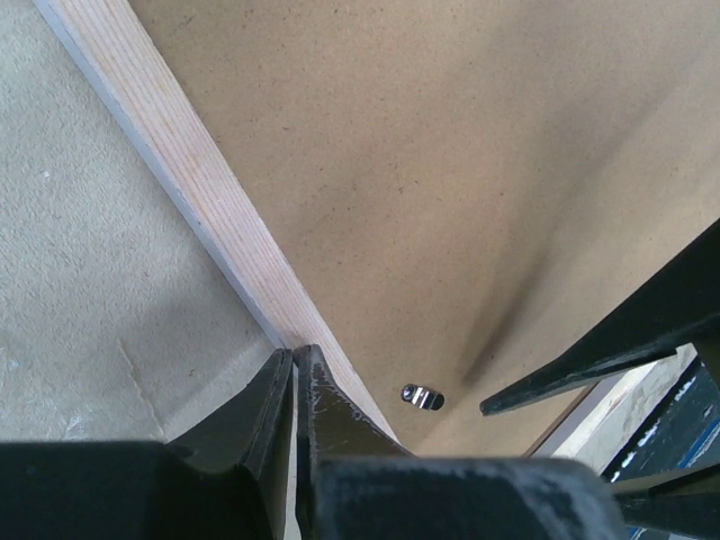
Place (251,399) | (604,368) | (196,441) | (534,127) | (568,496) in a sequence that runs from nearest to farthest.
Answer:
(568,496), (196,441), (251,399), (604,368), (534,127)

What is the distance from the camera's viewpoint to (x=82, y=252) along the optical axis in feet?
0.412

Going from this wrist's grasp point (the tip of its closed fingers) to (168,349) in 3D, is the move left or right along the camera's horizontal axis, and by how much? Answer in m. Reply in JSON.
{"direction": "left", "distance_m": 0.040}

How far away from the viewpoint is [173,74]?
12.1 centimetres

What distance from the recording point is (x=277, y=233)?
14.6 centimetres

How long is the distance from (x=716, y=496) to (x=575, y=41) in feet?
0.541

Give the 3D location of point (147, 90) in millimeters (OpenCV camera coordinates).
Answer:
(-51, -43, 113)

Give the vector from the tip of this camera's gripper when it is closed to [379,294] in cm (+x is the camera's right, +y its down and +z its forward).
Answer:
(2.6, -1.8, 2.5)

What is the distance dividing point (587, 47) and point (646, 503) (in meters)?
0.169

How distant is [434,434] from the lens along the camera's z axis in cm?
20.5

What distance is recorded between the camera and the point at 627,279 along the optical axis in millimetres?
255

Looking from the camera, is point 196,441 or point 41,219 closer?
point 196,441

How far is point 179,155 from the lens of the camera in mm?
120

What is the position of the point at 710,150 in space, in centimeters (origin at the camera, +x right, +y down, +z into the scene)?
(18.4, -6.3, 26.8)

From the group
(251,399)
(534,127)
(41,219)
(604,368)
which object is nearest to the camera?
(251,399)

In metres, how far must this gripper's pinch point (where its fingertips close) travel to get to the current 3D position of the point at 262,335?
0.020

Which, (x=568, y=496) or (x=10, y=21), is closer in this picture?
(x=568, y=496)

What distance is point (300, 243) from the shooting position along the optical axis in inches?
5.94

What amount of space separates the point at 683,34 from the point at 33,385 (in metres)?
0.299

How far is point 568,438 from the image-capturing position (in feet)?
0.809

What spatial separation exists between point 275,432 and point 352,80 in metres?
0.110

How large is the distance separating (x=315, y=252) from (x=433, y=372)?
0.076 meters

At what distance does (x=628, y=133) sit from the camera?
228mm

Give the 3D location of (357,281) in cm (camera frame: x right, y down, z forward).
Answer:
(-0.1, 0.4, 16.6)

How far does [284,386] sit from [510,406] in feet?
0.331

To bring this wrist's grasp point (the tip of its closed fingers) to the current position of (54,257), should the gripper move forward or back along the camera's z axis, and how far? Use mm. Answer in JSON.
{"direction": "back", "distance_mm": 25}

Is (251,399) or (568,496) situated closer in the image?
(568,496)
